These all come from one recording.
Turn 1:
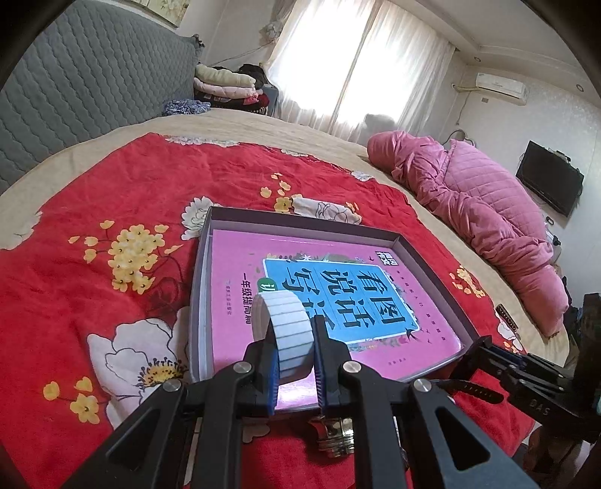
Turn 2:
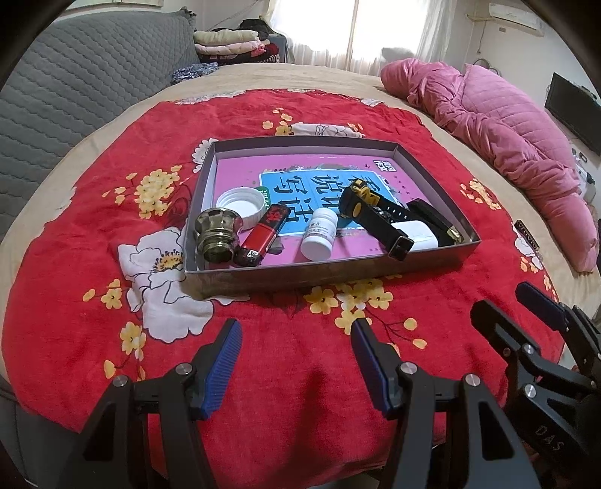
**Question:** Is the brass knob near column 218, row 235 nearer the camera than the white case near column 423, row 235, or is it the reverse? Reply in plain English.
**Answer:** Comparing the brass knob near column 218, row 235 and the white case near column 423, row 235, the smaller distance from the camera belongs to the brass knob.

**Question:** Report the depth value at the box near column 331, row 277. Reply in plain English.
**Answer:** The camera sees the box near column 331, row 277 at a depth of 19 cm.

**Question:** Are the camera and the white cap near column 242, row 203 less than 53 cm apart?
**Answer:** Yes.

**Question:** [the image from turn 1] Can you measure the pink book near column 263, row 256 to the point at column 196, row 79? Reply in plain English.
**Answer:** The actual distance between the pink book near column 263, row 256 and the point at column 196, row 79 is close to 181 cm.

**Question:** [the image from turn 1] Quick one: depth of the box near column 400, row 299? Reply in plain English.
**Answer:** The distance from the camera to the box near column 400, row 299 is 27 cm.

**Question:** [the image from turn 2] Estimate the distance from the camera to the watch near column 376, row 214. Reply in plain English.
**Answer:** The range from the camera to the watch near column 376, row 214 is 18 cm.

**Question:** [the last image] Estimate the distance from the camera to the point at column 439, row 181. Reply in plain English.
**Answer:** The point at column 439, row 181 has a depth from the camera of 34 cm.

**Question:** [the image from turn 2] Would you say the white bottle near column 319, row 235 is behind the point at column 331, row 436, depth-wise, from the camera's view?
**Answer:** Yes.

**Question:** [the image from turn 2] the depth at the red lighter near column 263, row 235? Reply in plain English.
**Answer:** The red lighter near column 263, row 235 lies at roughly 21 cm from the camera.

